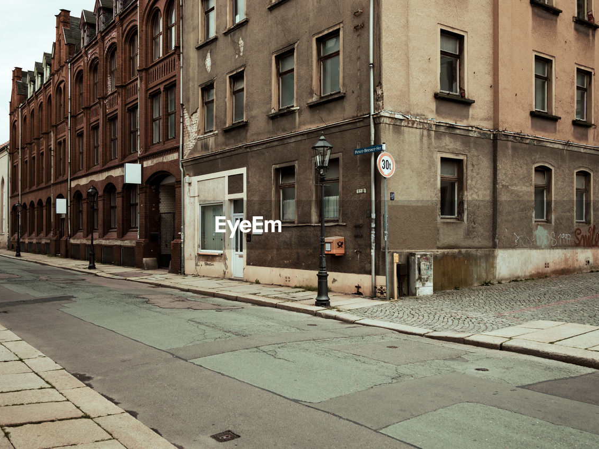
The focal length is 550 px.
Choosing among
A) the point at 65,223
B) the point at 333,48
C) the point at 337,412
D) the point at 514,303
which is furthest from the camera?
the point at 65,223

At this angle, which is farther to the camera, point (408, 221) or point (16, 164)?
point (16, 164)

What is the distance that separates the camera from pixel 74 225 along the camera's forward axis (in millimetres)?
35333

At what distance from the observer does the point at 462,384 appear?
20.2 feet

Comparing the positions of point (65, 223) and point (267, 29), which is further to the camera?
point (65, 223)

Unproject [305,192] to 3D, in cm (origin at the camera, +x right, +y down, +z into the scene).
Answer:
(17, -93, 1597)

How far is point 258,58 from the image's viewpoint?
59.1 ft

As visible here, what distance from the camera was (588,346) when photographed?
7.98 metres

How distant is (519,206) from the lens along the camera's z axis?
16.5 meters

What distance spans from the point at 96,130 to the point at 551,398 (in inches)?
1268

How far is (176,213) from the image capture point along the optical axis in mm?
23101

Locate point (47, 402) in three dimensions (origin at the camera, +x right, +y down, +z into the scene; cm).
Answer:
(-246, 174, 539)

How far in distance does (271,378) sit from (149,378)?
1444 mm

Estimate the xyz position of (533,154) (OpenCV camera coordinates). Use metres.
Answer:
(7.18, -2.15, 16.93)

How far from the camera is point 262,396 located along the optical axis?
18.6ft

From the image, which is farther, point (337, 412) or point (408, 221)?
point (408, 221)

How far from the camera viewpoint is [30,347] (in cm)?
806

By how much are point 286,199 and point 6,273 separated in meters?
12.8

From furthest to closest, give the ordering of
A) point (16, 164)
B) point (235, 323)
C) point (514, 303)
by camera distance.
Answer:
point (16, 164), point (514, 303), point (235, 323)

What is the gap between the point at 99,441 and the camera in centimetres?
439

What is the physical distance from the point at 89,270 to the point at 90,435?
74.0 ft

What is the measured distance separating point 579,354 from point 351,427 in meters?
4.38

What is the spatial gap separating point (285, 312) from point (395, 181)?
4323mm
